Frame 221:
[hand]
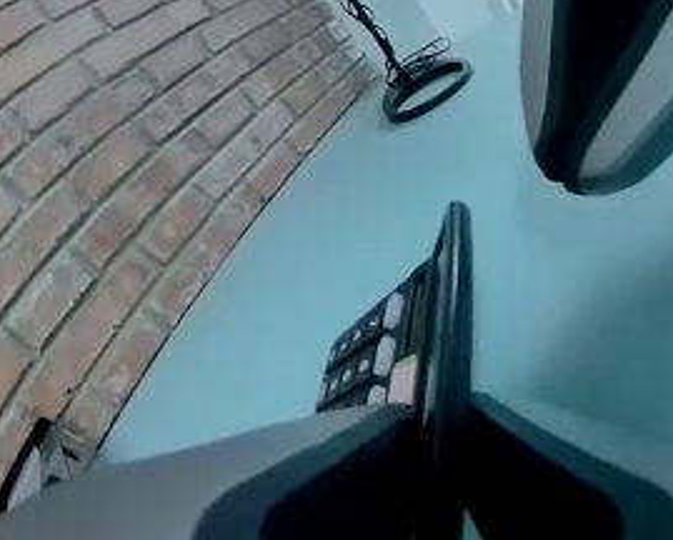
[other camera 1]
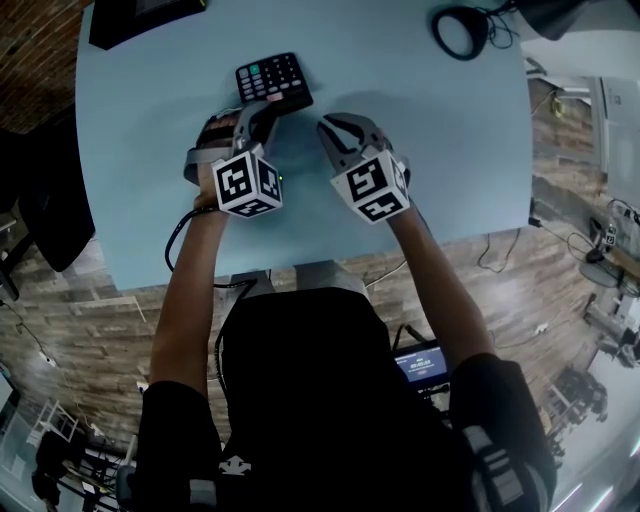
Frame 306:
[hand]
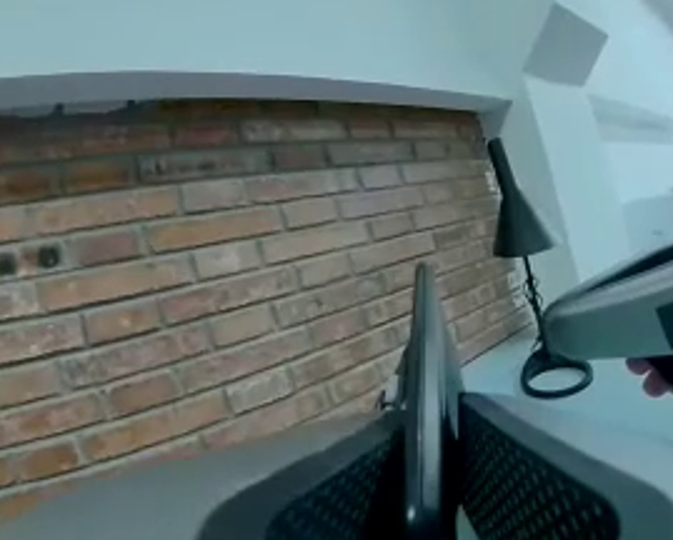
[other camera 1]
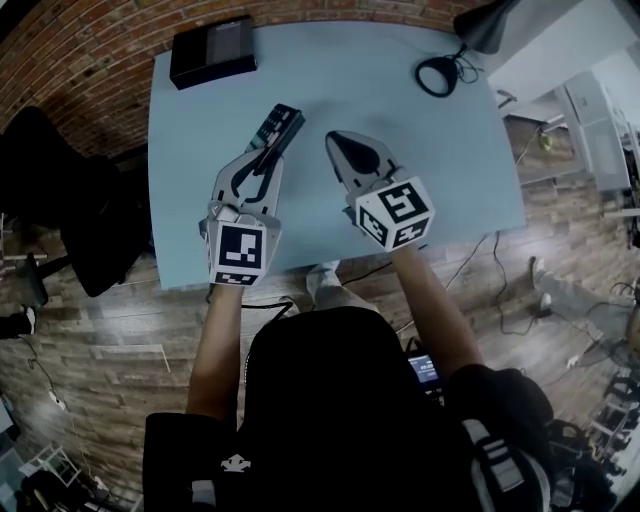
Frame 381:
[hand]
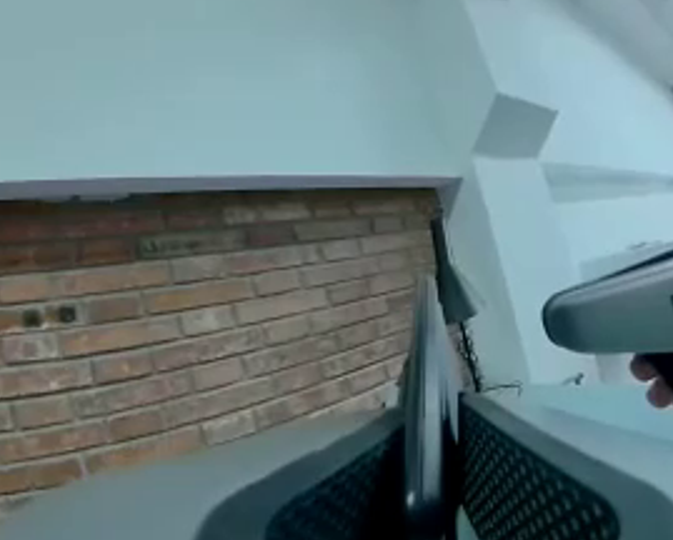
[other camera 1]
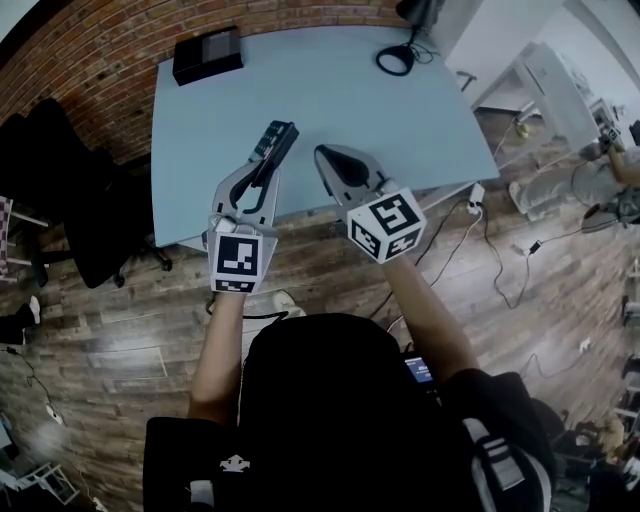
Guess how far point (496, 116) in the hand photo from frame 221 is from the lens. The estimated depth of point (496, 116) in the hand photo from frame 221 from the camera is 32.4 centimetres.
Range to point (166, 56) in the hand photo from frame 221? The depth at point (166, 56) in the hand photo from frame 221 is 51.7 centimetres.
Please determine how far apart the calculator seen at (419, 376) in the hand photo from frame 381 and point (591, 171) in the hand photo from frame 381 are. The 3D distance between the calculator seen at (419, 376) in the hand photo from frame 381 and point (591, 171) in the hand photo from frame 381 comes to 214.9 centimetres.
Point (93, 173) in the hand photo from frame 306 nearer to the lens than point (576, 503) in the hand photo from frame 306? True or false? False.
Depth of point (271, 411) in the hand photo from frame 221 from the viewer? Measured from the camera, point (271, 411) in the hand photo from frame 221 is 27.2 centimetres away.
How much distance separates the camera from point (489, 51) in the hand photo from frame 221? Along the camera's viewing axis, point (489, 51) in the hand photo from frame 221 is 46.6 centimetres out.
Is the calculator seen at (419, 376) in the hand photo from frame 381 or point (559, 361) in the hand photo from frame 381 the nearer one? Of the calculator seen at (419, 376) in the hand photo from frame 381 and point (559, 361) in the hand photo from frame 381, the lower depth value goes to the calculator seen at (419, 376) in the hand photo from frame 381.
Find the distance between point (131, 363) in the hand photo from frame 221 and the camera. The estimated depth of point (131, 363) in the hand photo from frame 221 from the camera is 47.2 centimetres.
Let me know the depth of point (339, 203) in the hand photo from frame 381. In camera coordinates, point (339, 203) in the hand photo from frame 381 has a depth of 103.7 centimetres.
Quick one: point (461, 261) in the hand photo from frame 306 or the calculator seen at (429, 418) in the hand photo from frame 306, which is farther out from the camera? Of the calculator seen at (429, 418) in the hand photo from frame 306 and point (461, 261) in the hand photo from frame 306, the more distant from the viewpoint is point (461, 261) in the hand photo from frame 306.
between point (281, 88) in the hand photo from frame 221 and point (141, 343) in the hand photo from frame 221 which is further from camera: Of point (281, 88) in the hand photo from frame 221 and point (141, 343) in the hand photo from frame 221, the more remote from the camera is point (281, 88) in the hand photo from frame 221.
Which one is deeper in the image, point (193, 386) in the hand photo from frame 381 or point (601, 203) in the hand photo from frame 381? Comparing point (193, 386) in the hand photo from frame 381 and point (601, 203) in the hand photo from frame 381, the more distant object is point (601, 203) in the hand photo from frame 381.
